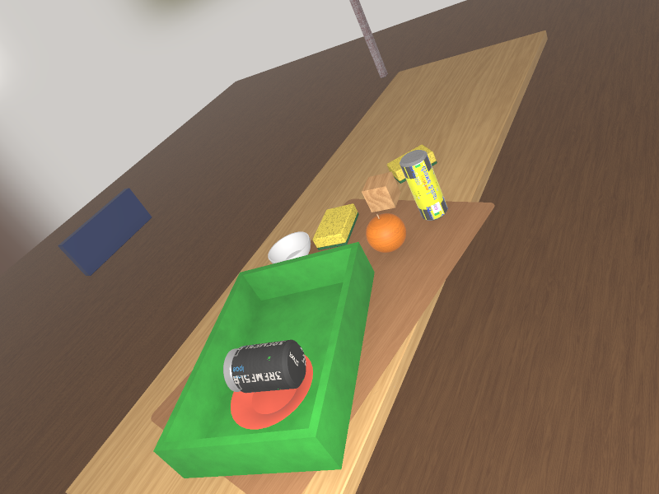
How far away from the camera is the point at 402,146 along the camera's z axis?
4.208 feet

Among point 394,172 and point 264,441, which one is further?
point 394,172

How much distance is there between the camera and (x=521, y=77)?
128.6 cm

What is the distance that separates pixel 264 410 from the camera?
75.5 centimetres

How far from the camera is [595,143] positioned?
6.724ft

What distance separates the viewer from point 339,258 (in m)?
0.894

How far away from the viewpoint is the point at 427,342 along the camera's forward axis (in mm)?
1612

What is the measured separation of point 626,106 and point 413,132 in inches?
55.30

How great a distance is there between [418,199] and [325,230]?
0.714ft

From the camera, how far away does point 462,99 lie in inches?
52.97

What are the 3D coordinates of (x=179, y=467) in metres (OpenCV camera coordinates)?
(-0.215, 0.317, 0.709)

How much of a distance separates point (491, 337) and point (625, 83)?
5.208ft

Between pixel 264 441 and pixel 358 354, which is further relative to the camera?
pixel 358 354

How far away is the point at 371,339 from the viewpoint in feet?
2.568

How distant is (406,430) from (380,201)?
2.332 ft

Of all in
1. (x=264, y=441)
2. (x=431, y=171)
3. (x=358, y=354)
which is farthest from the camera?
(x=431, y=171)

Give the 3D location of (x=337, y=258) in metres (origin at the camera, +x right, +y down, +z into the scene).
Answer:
(0.014, 0.022, 0.896)
